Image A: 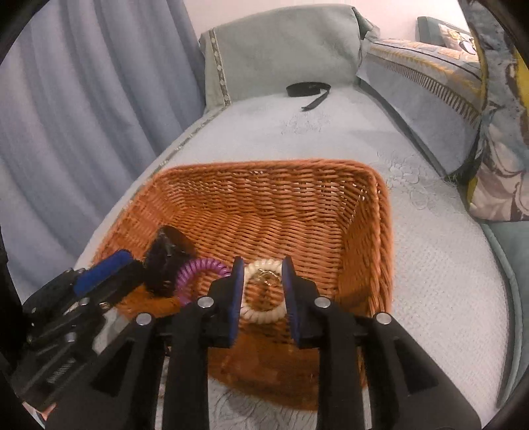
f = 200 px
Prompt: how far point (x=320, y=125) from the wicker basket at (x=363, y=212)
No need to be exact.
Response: The estimated distance from the wicker basket at (x=363, y=212) to point (x=320, y=125) is 329 millimetres.

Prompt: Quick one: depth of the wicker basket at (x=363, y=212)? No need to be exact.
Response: The wicker basket at (x=363, y=212) has a depth from the camera of 156 millimetres.

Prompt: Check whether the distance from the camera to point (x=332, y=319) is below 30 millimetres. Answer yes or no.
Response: No

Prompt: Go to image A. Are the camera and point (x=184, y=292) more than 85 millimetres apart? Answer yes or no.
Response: Yes

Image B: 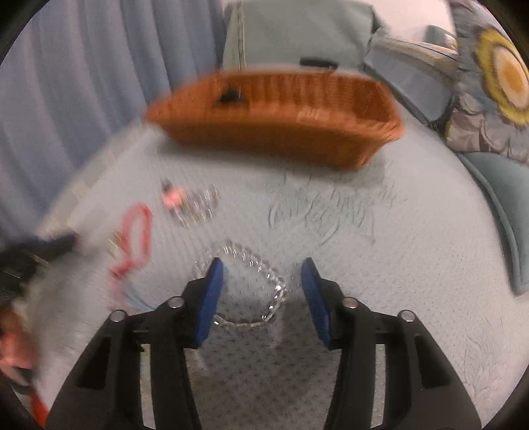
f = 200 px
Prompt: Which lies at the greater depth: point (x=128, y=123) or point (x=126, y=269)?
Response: Ranking point (x=128, y=123) and point (x=126, y=269) by depth, the farther comes out as point (x=128, y=123).

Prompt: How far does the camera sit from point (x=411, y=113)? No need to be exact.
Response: The distance between the camera and point (x=411, y=113) comes out to 354 millimetres.

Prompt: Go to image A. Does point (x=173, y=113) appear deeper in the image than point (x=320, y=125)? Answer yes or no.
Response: Yes

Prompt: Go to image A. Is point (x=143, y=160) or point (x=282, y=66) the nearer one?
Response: The nearer to the camera, of point (x=143, y=160) and point (x=282, y=66), is point (x=143, y=160).

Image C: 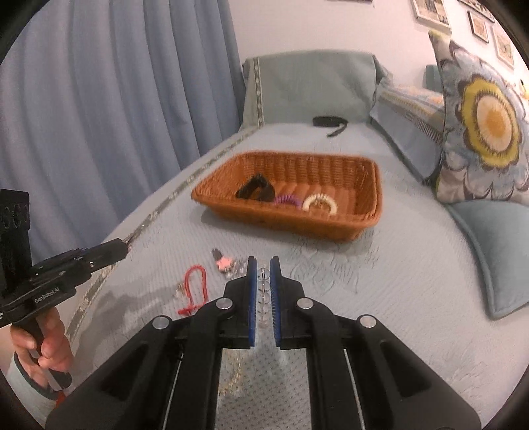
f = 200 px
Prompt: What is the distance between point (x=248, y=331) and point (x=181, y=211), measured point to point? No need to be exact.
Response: In the real scene, point (x=248, y=331) and point (x=181, y=211) are separated by 386 millimetres, point to point.

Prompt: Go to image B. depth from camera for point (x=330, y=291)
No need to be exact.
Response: Along the camera's viewing axis, point (x=330, y=291) is 85 millimetres out.

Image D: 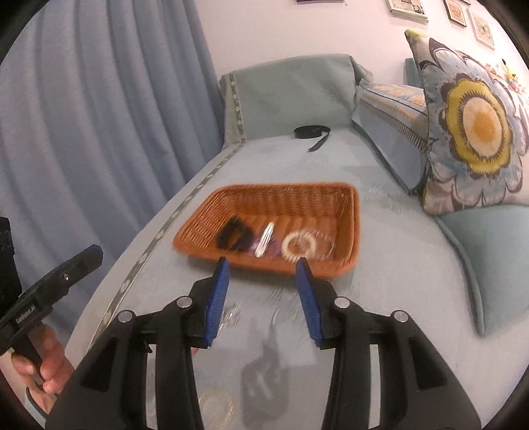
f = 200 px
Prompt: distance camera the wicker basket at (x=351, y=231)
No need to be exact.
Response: Seen from the camera, the wicker basket at (x=351, y=231) lies at a depth of 248 millimetres.

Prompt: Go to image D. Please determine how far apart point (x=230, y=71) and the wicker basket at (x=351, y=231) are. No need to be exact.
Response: The straight-line distance between point (x=230, y=71) and the wicker basket at (x=351, y=231) is 1307 millimetres.

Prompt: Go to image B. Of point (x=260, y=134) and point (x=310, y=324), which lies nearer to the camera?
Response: Of point (x=310, y=324) and point (x=260, y=134), the one nearer the lens is point (x=310, y=324).

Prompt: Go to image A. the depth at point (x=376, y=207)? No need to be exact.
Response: From the lens, point (x=376, y=207) is about 135 millimetres away.

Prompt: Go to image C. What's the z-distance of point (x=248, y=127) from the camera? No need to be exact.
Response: Relative to the camera, point (x=248, y=127) sits at a depth of 1127 millimetres.

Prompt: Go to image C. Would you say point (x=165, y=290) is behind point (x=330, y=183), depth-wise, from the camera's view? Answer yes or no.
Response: No

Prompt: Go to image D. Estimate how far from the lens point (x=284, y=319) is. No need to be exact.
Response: Relative to the camera, point (x=284, y=319) sits at a depth of 237 millimetres.

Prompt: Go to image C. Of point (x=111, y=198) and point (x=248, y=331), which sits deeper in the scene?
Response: Out of point (x=111, y=198) and point (x=248, y=331), the one further from the camera is point (x=111, y=198).

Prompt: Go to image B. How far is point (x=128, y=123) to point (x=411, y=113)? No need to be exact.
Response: A string stretched from point (x=128, y=123) to point (x=411, y=113) would measure 844 millimetres.

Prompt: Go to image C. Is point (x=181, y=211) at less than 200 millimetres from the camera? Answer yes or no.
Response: No

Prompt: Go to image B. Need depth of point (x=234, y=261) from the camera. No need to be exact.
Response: The depth at point (x=234, y=261) is 137 millimetres.

